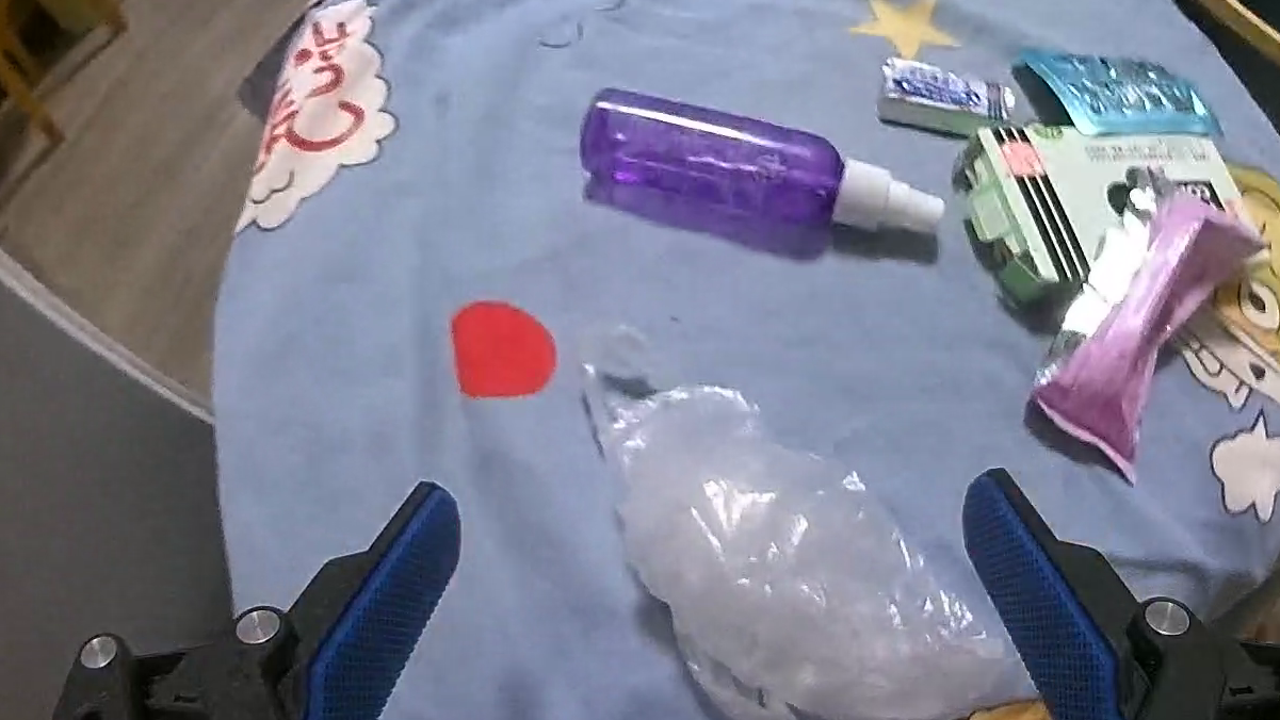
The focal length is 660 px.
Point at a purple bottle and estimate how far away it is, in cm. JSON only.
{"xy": [723, 161], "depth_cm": 21.2}
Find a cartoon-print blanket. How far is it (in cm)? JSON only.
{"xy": [421, 277], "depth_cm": 21.4}
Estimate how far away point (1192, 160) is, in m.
0.22
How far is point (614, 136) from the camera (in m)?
0.22
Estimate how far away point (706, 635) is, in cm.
12.6
